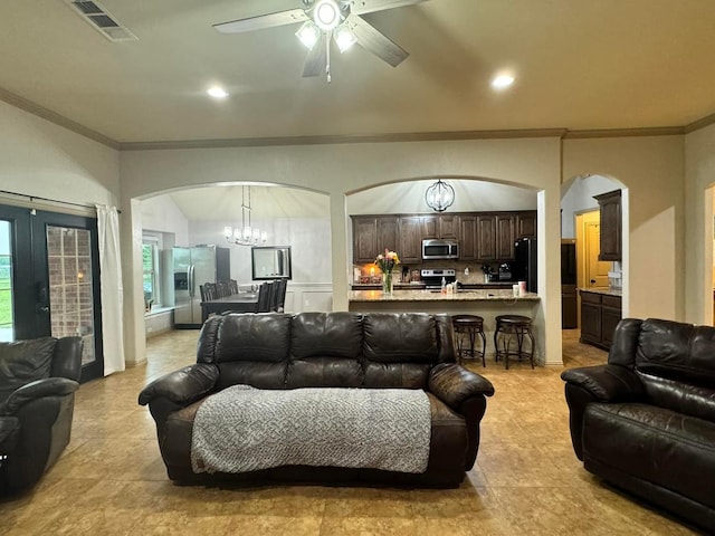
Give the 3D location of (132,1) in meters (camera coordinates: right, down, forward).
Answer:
(-1.37, -1.62, 2.32)

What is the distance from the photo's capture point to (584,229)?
25.1 feet

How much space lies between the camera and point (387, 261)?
5.24 meters

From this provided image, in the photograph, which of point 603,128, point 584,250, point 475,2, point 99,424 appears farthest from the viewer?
point 584,250

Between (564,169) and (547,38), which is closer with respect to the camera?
(547,38)

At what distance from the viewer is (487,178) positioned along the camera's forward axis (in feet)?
15.7

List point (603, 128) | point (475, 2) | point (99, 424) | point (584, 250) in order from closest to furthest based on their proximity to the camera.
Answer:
1. point (475, 2)
2. point (99, 424)
3. point (603, 128)
4. point (584, 250)

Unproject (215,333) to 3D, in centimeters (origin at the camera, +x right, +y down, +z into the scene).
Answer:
(-115, 53, 307)

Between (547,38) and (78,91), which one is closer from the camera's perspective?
(547,38)

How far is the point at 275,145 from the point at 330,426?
12.3ft

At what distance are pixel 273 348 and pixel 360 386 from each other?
74 centimetres

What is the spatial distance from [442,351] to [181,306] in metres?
6.64

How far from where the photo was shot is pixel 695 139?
452 centimetres

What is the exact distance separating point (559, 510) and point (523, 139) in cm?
403

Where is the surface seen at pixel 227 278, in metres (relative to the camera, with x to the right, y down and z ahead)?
(-2.89, 0.24, 8.47)

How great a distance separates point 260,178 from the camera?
16.2 ft

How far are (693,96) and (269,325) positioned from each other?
461cm

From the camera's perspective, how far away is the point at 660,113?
4.17 m

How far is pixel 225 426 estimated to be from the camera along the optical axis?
228 centimetres

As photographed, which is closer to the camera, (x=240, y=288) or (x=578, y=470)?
(x=578, y=470)

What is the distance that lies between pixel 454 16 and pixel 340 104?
5.22ft

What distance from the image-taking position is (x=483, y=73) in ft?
10.7

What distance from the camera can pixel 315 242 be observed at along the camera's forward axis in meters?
8.63
